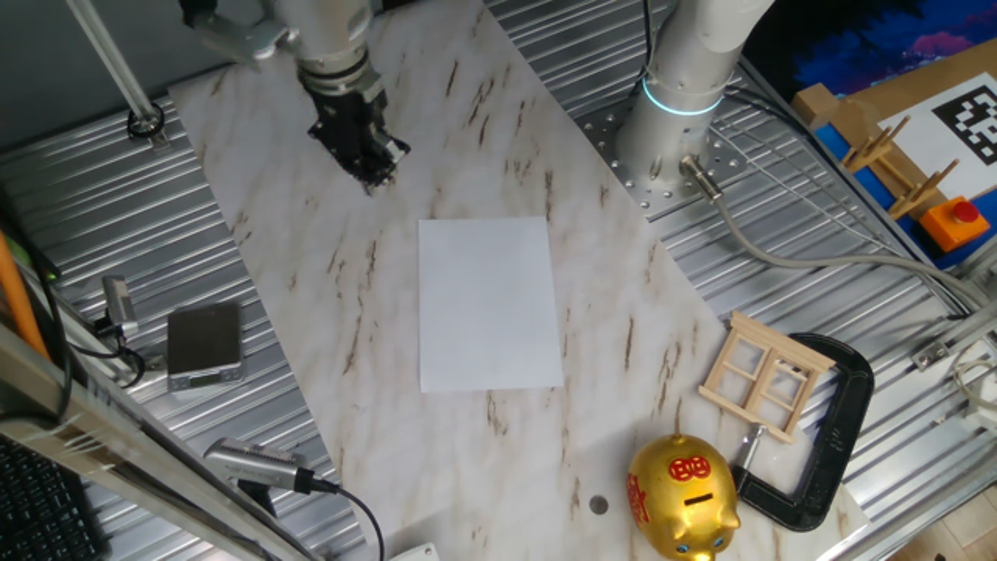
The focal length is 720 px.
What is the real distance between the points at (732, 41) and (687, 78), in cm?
8.1
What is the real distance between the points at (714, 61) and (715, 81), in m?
0.04
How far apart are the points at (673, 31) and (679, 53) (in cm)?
3.0
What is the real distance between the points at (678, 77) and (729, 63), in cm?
7.1
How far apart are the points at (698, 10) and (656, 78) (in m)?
0.15
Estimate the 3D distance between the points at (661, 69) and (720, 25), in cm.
13.0
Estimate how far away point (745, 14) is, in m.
0.91
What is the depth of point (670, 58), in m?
1.01
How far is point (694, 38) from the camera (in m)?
0.96
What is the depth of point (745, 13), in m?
0.91
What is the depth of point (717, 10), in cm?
88.9
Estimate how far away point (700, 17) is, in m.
0.92
